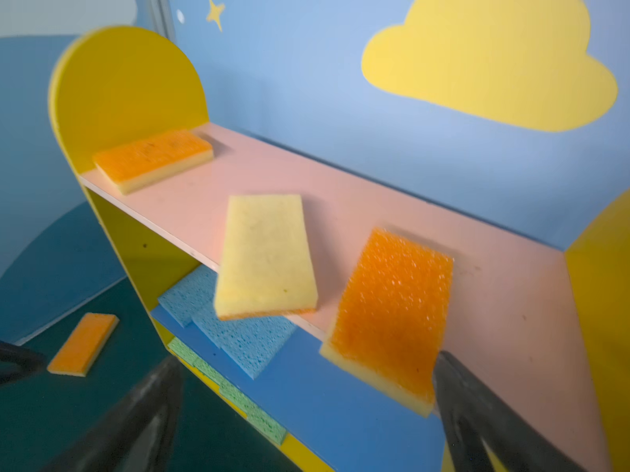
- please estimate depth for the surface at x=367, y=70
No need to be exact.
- roughly 0.35 meters
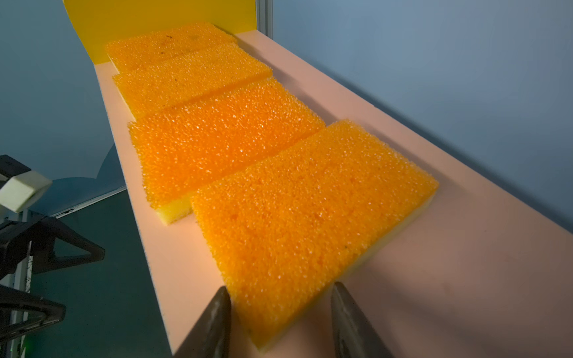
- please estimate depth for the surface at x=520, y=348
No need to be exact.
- roughly 0.10 meters
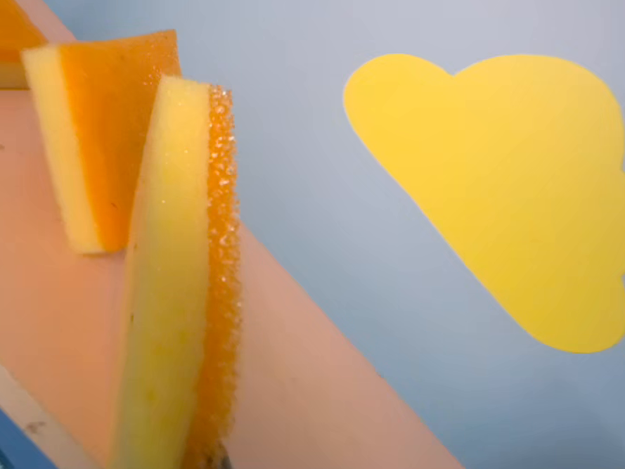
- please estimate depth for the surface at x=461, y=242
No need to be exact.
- roughly 0.40 meters
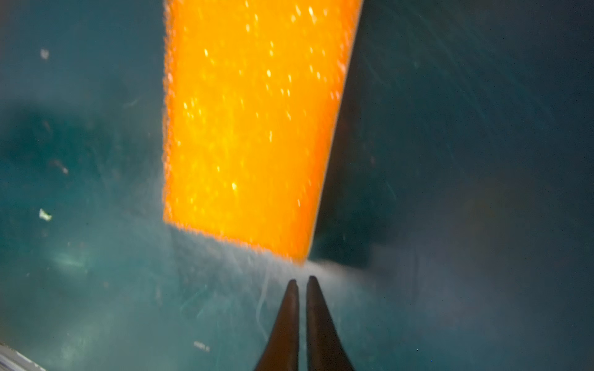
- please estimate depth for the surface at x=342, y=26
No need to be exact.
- roughly 0.08 meters
